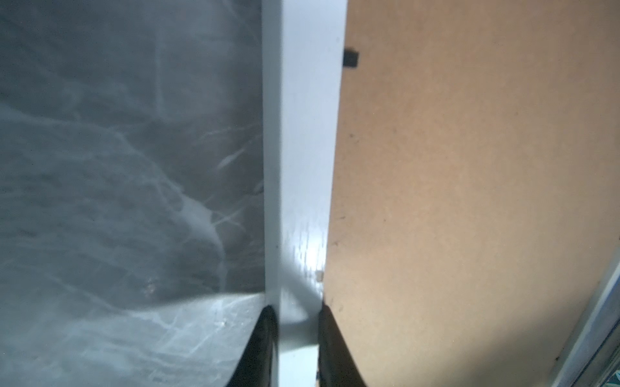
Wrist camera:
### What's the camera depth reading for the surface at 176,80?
2.7in

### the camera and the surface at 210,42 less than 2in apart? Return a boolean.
false

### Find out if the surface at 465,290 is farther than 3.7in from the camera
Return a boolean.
true

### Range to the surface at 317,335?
3.3in

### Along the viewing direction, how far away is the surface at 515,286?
6.3in

